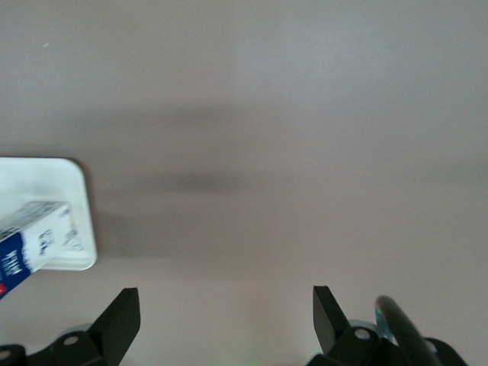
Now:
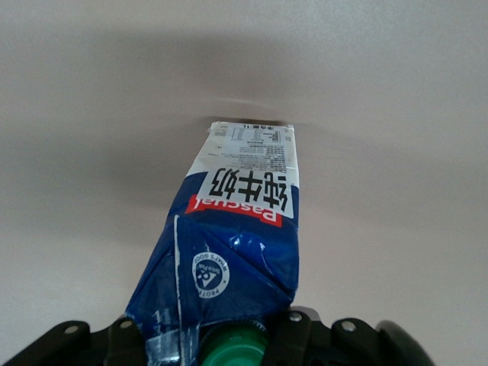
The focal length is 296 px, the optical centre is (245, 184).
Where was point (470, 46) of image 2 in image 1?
[461, 81]
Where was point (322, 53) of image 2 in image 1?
[375, 95]
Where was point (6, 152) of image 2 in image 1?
[173, 179]
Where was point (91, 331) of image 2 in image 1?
on the gripper
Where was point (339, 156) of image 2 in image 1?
[392, 156]
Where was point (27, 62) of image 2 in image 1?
[197, 120]
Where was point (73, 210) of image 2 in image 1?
[212, 215]
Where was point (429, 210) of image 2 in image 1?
[457, 186]
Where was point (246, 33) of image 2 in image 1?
[330, 89]
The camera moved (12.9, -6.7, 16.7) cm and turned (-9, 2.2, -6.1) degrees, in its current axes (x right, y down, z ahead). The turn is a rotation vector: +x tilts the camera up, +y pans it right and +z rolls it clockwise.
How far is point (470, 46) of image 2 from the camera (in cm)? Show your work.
Match in image 1: (461, 81)
Lens distortion: small
Corrected for the turn = (461, 81) rotated by (9, -2.2, 6.1) degrees = (469, 54)
Shift in y = 54 - 46 = 8 px, too small to triangulate
Estimated depth ≈ 25.0 cm
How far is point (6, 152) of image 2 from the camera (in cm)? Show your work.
Match in image 1: (173, 179)
Lens distortion: small
Corrected for the turn = (173, 179) rotated by (9, -2.2, 6.1) degrees = (163, 123)
Shift in x = 163 - 6 = 157 px
Pixels from centre = 163 - 245 = -82 px
Depth = (focal length × move right - pixels from centre × move ahead) / shift = (296 × 12.9 - (-82) × 16.7) / 157 = (3818.4 - (-1369.4)) / 157 = 5187.8 / 157 = 33.0 cm
